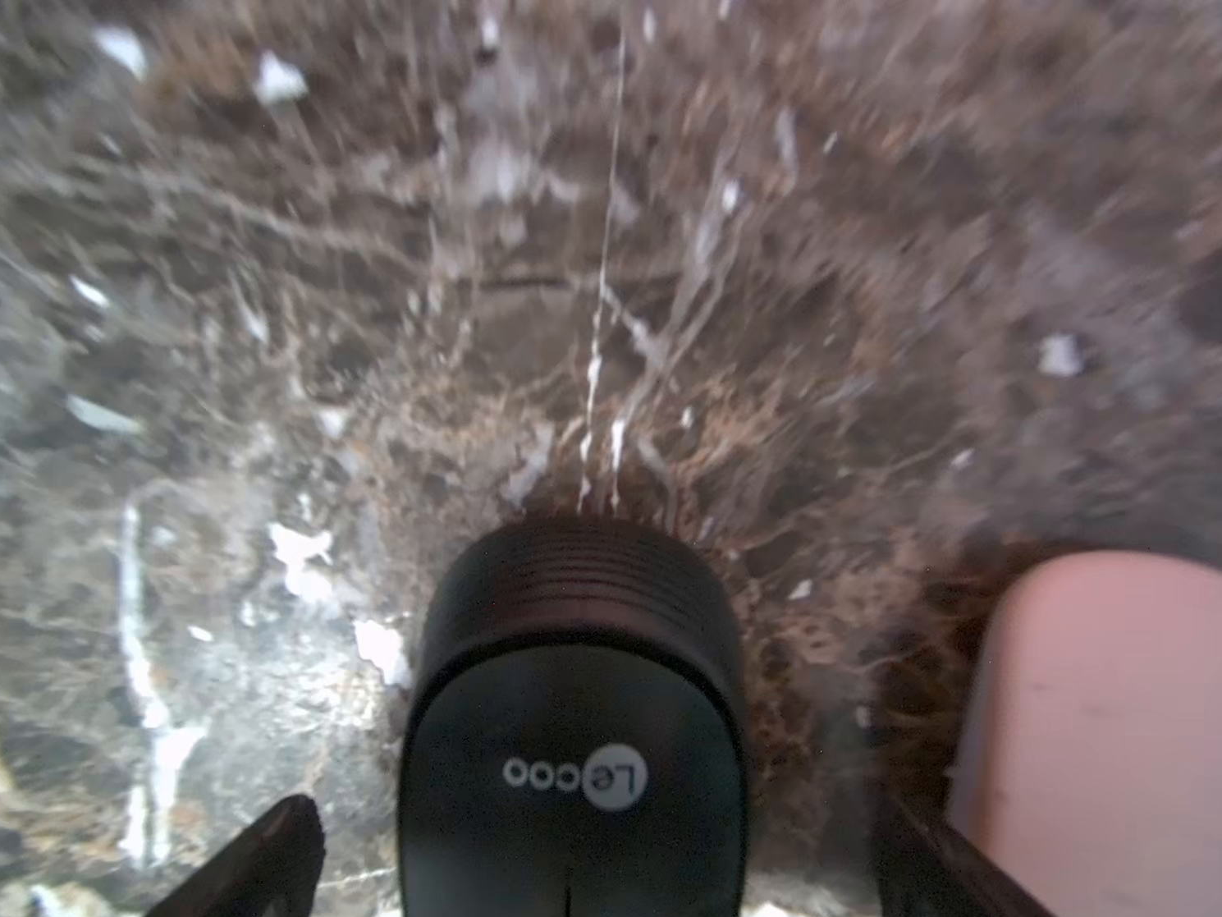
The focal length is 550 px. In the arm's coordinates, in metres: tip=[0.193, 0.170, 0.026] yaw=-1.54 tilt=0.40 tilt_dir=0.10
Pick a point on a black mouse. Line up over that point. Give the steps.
Black mouse: pixel (571, 751)
Spot straight below the gripper: (595, 821)
Offset right in the image: about -0.003 m
Offset up in the image: about 0.020 m
Image right, in the arm's axes = (cos(yaw), sin(yaw)) = (cos(-1.54), sin(-1.54)) = (0.031, -1.000)
Image up, in the arm's axes = (-sin(yaw), cos(yaw)) = (1.000, 0.031)
Move = offset right * image right + offset up * image up = -0.003 * (0.031, -1.000) + 0.020 * (1.000, 0.031) = (0.020, 0.004) m
New position = tip + move = (0.193, 0.170) + (0.020, 0.004) = (0.213, 0.174) m
Length of the move = sqrt(0.020^2 + 0.004^2) = 0.02040 m
Already lined up (within 0.02 m)? 0.02040 >= 0.02, so no
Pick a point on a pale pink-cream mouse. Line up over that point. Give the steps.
Pale pink-cream mouse: pixel (1142, 751)
Spot straight below the gripper: (595, 821)
Offset right in the image: about 0.090 m
Offset up in the image: about 0.013 m
Image right, in the arm's axes = (cos(yaw), sin(yaw)) = (cos(-1.54), sin(-1.54)) = (0.031, -1.000)
Image up, in the arm's axes = (-sin(yaw), cos(yaw)) = (1.000, 0.031)
Move = offset right * image right + offset up * image up = 0.090 * (0.031, -1.000) + 0.013 * (1.000, 0.031) = (0.016, -0.090) m
New position = tip + move = (0.193, 0.170) + (0.016, -0.090) = (0.209, 0.080) m
Length of the move = sqrt(0.016^2 + (-0.090)^2) = 0.091 m
Already lined up (within 0.02 m)? 0.091 >= 0.02, so no
